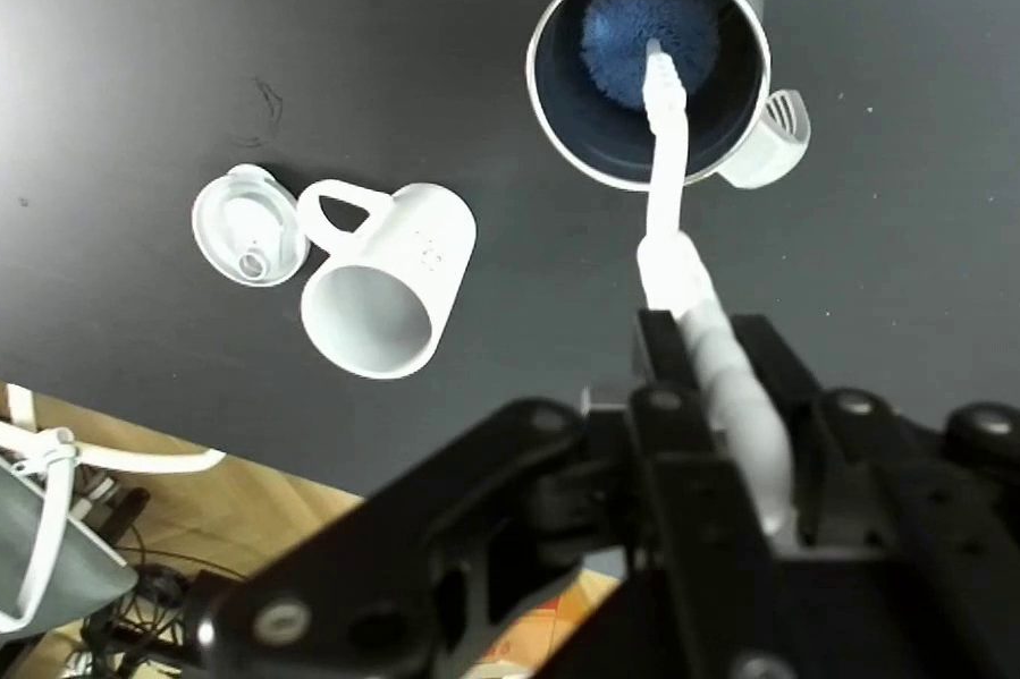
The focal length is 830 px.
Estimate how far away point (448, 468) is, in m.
0.11
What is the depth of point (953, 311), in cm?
57.3
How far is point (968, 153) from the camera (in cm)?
51.5
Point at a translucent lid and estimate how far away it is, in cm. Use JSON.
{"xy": [251, 226], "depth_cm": 61.2}
